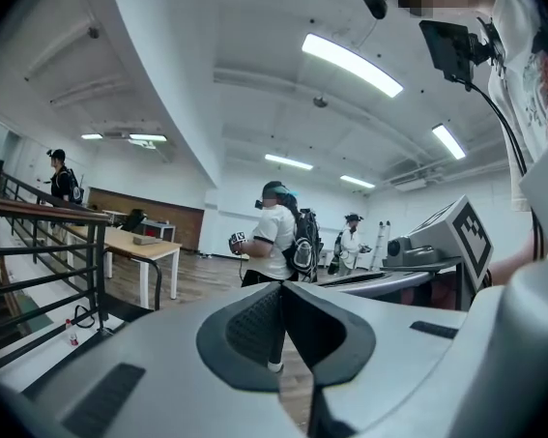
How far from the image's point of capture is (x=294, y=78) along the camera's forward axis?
1749mm

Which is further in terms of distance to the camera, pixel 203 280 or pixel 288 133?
pixel 288 133

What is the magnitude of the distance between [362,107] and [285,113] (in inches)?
58.52

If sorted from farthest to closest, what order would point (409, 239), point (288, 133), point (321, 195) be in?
point (321, 195)
point (288, 133)
point (409, 239)

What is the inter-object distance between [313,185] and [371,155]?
83.13 inches

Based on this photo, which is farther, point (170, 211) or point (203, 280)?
point (170, 211)

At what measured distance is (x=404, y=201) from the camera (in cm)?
375.4

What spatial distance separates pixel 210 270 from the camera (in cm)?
305.8

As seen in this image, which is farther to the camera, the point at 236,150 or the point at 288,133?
the point at 236,150

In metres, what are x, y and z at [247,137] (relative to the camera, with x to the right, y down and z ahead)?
(-0.658, -2.018, 3.314)

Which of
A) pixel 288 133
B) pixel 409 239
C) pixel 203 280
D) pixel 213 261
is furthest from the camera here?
pixel 213 261

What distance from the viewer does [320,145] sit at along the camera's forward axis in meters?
3.357

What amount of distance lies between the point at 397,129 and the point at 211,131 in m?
3.834

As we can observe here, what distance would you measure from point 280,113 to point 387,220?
15.476 feet

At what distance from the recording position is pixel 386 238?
167.67 inches

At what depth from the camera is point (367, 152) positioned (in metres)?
3.132

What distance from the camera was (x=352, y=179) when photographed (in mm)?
3652

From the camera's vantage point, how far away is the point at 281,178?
4687 millimetres

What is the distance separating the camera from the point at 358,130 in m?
2.524

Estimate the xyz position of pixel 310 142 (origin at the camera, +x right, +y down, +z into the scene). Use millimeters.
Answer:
(914, -1899, 3311)

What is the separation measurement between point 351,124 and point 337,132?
0.572m

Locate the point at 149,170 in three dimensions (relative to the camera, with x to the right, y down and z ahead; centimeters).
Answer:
(-417.8, -155.2, 390.1)

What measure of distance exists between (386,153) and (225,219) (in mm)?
4845
